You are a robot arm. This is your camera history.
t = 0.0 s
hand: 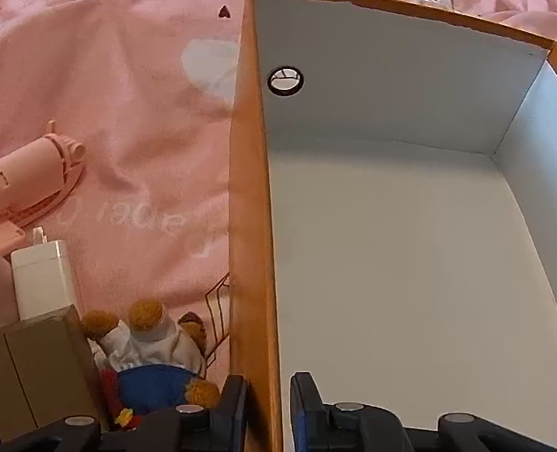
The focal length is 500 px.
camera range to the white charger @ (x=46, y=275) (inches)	9.6
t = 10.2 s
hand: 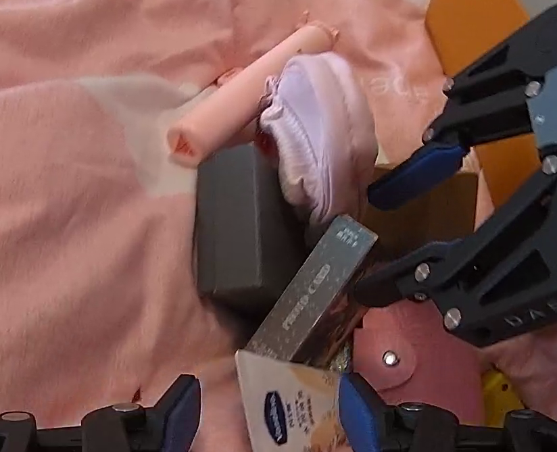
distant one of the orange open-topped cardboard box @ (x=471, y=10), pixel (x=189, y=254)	orange open-topped cardboard box @ (x=471, y=10)
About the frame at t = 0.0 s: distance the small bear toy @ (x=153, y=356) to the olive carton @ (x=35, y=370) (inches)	2.2
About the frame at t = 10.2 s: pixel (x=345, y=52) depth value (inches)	14.8
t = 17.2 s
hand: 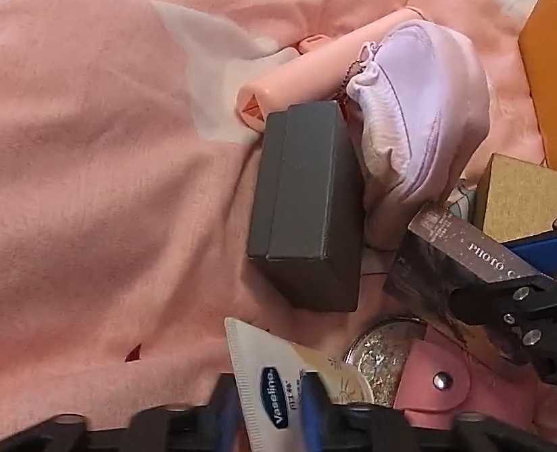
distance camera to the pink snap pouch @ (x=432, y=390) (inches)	9.0
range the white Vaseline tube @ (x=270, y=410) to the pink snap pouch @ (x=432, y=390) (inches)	4.5
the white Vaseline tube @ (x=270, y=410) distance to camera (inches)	5.9
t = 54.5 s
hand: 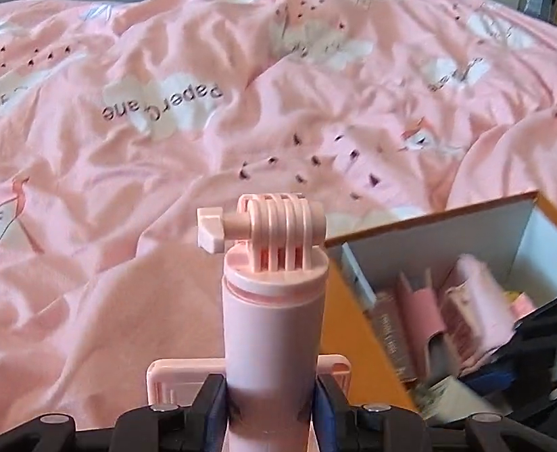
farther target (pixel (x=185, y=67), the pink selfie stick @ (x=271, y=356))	pixel (x=185, y=67)
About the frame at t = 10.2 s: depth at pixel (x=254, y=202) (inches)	9.4
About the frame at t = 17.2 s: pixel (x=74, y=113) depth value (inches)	6.2
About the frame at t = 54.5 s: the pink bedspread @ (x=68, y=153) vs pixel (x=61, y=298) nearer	pixel (x=61, y=298)
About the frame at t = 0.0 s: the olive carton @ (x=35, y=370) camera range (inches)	6.9
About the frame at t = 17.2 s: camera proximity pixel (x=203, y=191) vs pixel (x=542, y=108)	pixel (x=203, y=191)
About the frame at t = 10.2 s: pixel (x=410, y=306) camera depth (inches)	10.4
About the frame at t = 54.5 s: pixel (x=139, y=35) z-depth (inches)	29.0
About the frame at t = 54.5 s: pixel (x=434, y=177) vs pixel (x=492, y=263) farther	pixel (x=434, y=177)
